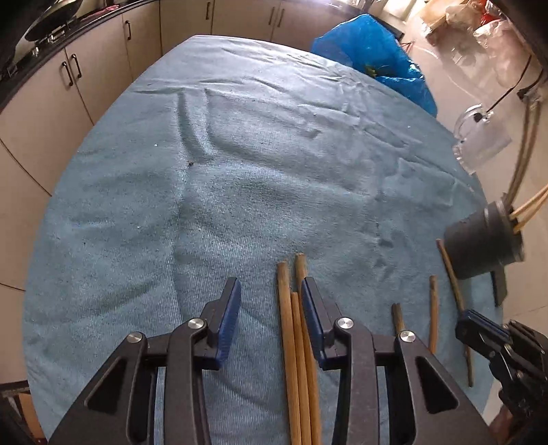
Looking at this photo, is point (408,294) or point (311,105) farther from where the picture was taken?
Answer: Point (311,105)
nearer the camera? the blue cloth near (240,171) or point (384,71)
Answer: The blue cloth near (240,171)
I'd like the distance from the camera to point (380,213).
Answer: Approximately 18.0 centimeters
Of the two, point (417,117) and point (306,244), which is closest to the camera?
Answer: Point (306,244)
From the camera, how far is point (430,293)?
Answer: Approximately 16.4 centimeters
